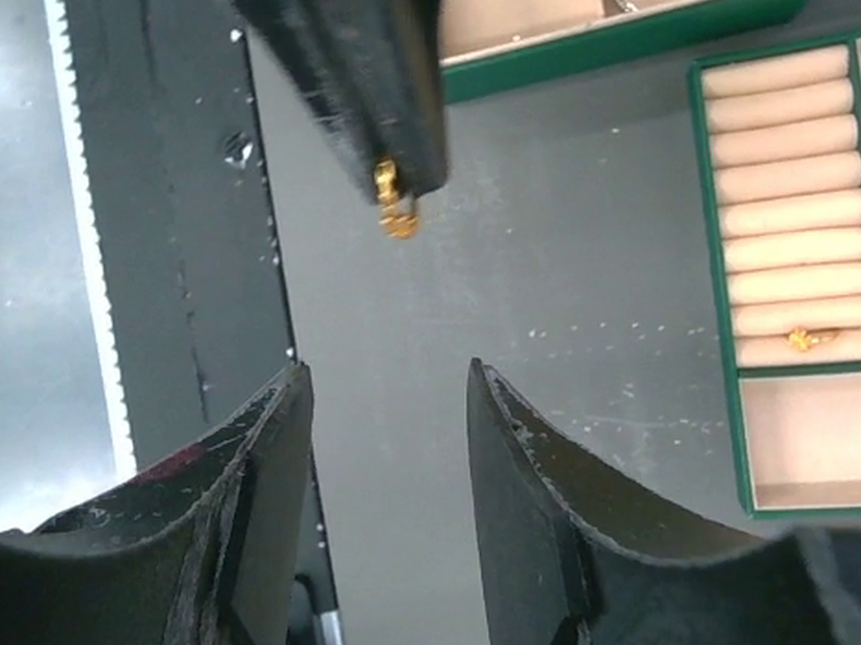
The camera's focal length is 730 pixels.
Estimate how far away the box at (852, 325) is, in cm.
32.9
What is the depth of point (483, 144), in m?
0.383
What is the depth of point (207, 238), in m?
0.425
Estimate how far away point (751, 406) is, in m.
0.349
